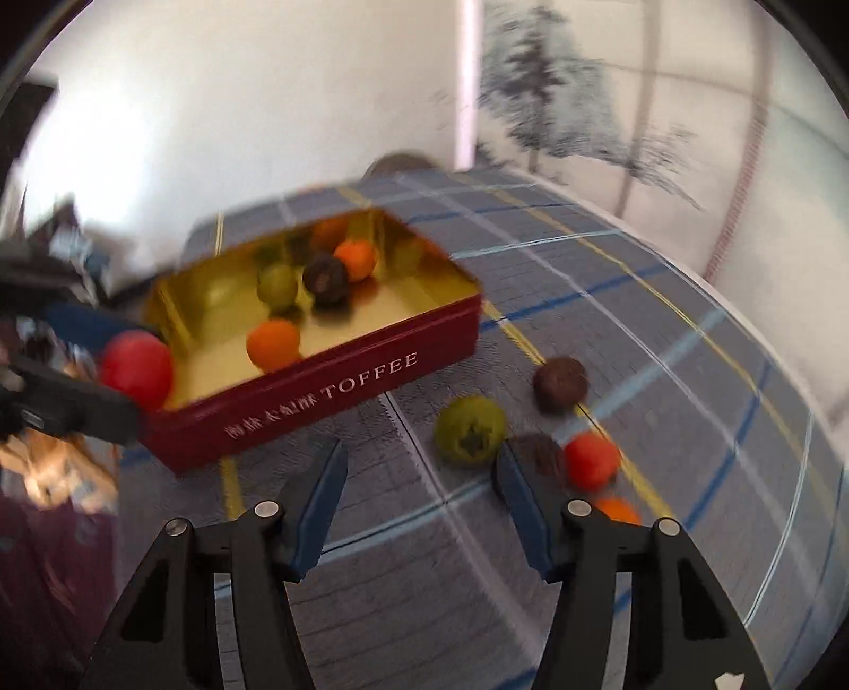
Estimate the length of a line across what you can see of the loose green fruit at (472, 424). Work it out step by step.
Real size ≈ 4.0 cm
Endpoints: (448, 463), (490, 398)
Size in pixels = √((490 − 448)² + (463 − 398)²) = 77 px
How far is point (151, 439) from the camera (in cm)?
12.8
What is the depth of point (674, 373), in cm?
21.9
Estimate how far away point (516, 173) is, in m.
0.61
